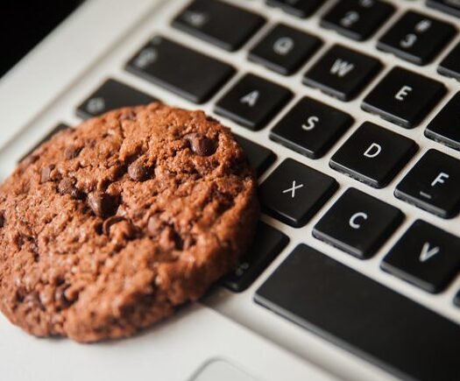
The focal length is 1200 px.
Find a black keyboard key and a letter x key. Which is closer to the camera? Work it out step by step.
Black keyboard key: at (180, 69), depth: about 34.8 cm
Letter x key: at (295, 193), depth: about 30.6 cm
Compare the depths: 30.6 < 34.8
Closer to the camera: letter x key
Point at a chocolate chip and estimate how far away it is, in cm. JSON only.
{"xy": [201, 144], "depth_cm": 30.5}
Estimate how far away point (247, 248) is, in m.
0.296
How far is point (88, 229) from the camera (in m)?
0.296
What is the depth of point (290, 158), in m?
0.315
